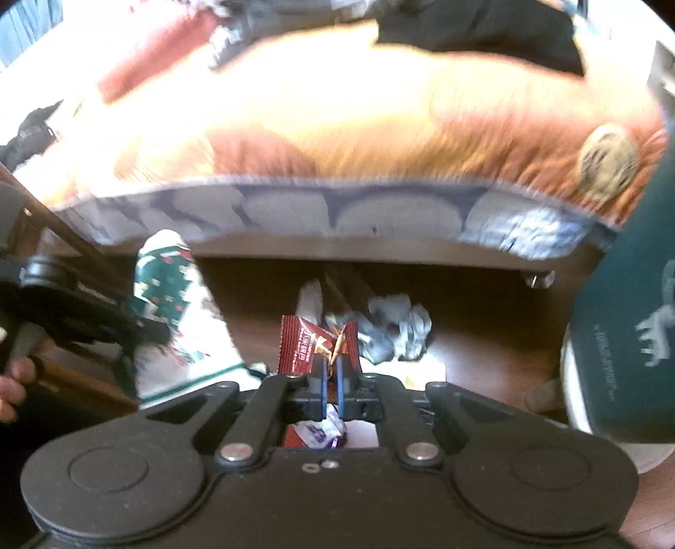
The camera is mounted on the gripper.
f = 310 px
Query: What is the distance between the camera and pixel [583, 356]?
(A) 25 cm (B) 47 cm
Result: A
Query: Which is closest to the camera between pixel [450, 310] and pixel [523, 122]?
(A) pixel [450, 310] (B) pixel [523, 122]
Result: B
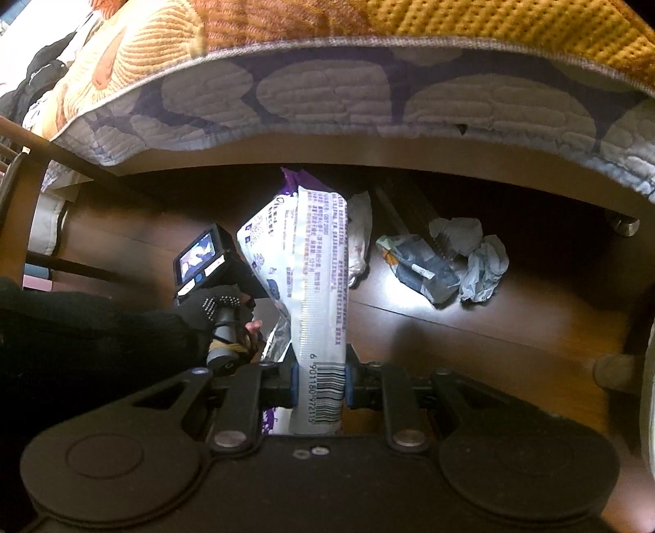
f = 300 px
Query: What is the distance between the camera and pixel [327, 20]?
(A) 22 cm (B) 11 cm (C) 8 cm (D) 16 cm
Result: B
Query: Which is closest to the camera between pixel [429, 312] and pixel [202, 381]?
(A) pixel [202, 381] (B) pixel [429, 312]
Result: A
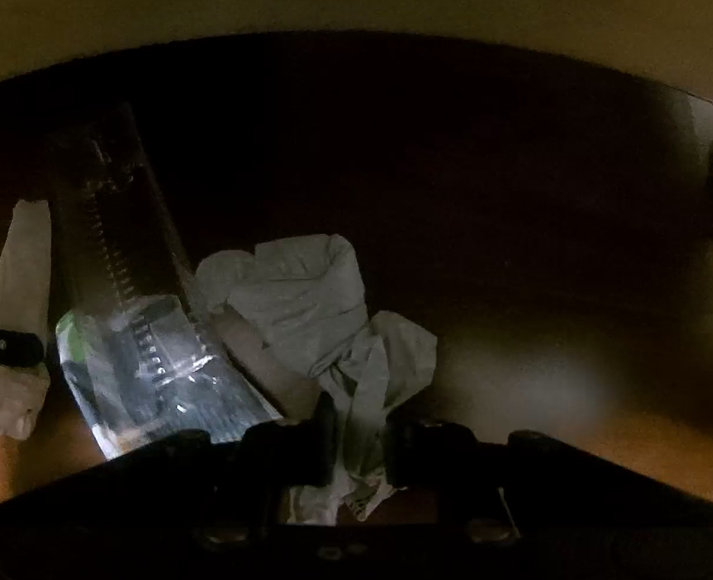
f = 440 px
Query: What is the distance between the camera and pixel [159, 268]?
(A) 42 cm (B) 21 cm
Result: B
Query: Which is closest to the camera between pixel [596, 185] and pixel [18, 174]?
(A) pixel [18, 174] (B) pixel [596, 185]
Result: B
